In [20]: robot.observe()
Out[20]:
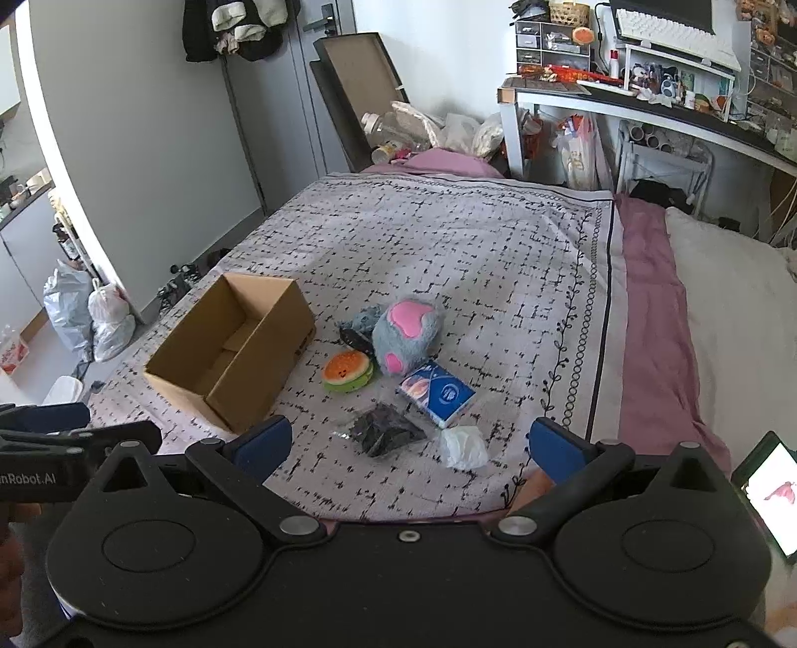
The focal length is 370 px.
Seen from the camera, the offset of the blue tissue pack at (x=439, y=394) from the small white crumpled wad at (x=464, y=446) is 0.8 inches to the left, 1.7 inches up and 2.1 inches forward.
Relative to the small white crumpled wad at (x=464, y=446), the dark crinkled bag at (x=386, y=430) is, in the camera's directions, 3.0 inches to the left, 0.5 inches up and 0.5 inches forward.
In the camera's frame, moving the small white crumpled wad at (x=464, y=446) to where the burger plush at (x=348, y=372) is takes 4.9 inches to the left, 2.5 inches up and 3.1 inches forward.
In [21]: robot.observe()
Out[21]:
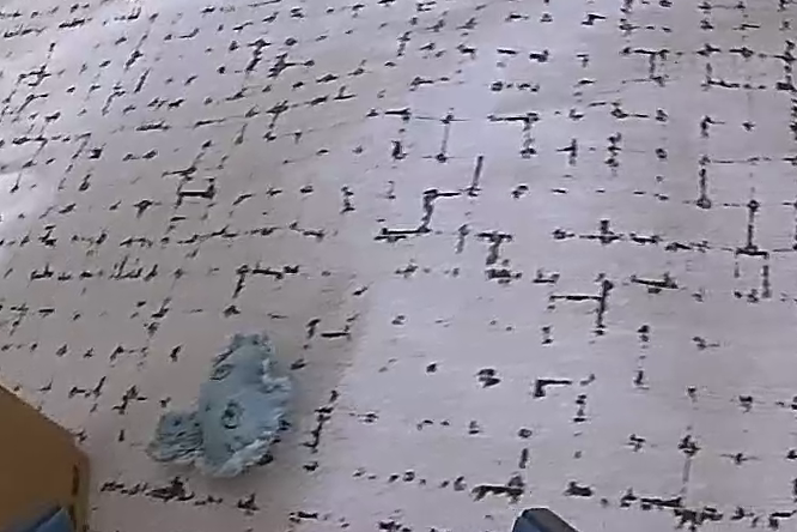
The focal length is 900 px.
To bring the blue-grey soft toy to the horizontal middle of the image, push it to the right.
